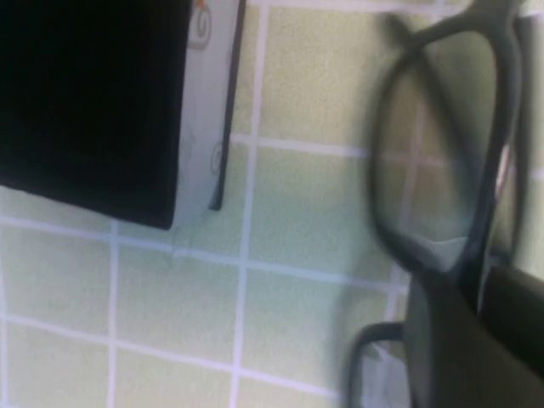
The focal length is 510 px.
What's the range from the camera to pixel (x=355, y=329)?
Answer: about 17.6 centimeters
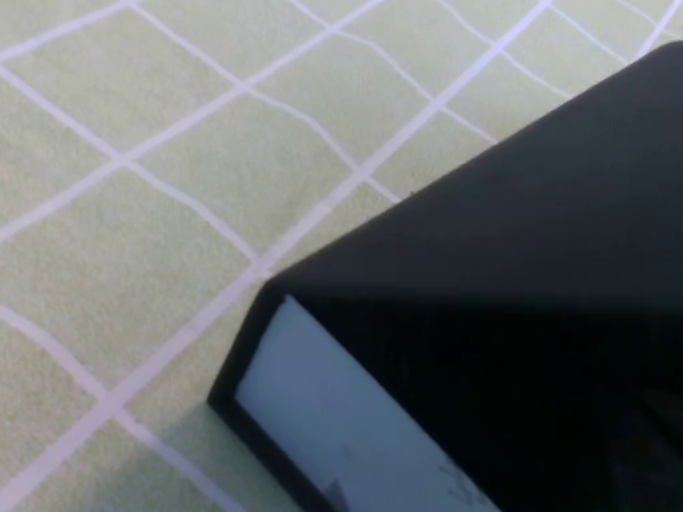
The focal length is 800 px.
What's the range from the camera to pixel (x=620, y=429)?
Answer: about 9.8 centimeters
